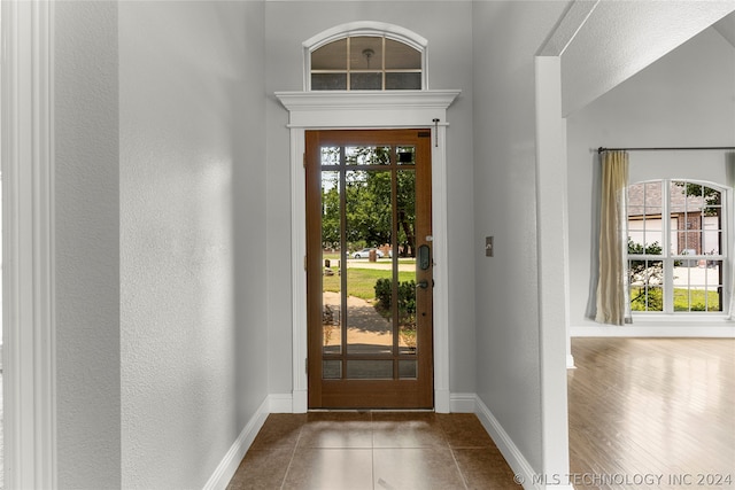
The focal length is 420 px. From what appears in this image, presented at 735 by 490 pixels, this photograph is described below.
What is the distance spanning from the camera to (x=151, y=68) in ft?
4.94

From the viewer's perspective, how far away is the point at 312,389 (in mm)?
3232

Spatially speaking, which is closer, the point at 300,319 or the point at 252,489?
the point at 252,489

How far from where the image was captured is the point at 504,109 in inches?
98.7

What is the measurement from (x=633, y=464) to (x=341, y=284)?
6.98 ft

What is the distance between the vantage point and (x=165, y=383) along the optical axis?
5.18 feet

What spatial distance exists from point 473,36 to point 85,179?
2905mm

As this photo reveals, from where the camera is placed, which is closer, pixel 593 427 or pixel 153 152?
pixel 153 152

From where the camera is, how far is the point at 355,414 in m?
3.15

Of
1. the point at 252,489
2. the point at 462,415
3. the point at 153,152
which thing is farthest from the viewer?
the point at 462,415

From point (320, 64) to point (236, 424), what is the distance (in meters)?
2.65

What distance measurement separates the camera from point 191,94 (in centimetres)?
186

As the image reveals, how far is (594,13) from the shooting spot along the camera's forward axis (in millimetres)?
1836

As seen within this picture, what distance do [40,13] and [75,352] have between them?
0.96m

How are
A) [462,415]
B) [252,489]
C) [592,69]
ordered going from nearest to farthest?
[252,489] < [592,69] < [462,415]

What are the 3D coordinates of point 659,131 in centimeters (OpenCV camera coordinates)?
(394, -153, 572)

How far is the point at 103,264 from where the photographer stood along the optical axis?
1284 mm

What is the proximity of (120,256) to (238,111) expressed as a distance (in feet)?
4.90

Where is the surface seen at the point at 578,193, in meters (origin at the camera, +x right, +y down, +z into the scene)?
(2.86, -0.70, 5.75)

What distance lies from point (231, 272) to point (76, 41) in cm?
137

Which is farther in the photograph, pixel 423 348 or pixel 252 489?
pixel 423 348

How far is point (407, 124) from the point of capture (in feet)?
10.5

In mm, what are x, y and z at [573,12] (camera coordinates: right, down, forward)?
(828, -936, 1703)
